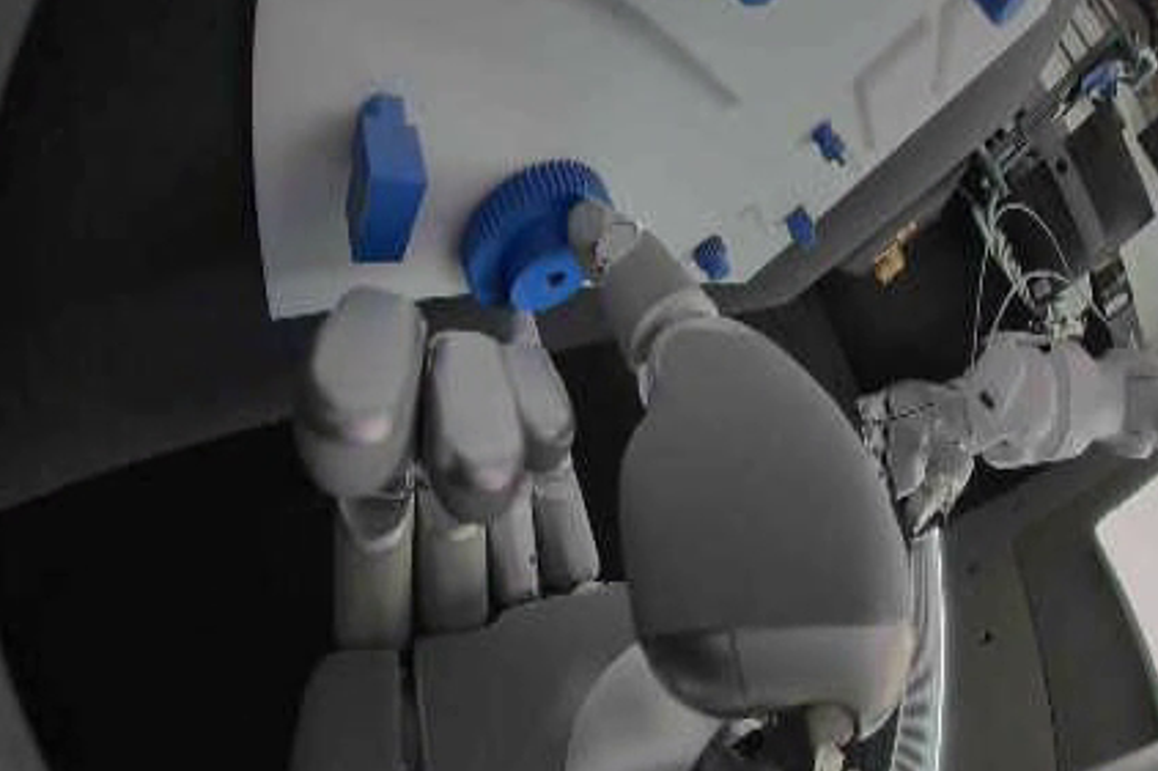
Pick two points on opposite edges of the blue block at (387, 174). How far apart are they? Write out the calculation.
True size ≈ 3.1 cm
Opposite edges: (380, 262), (395, 96)
Apparent size = √((395 - 380)² + (262 - 96)²) = 167 px
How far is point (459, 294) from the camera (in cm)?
15.9
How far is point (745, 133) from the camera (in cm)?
14.6
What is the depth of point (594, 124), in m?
0.108
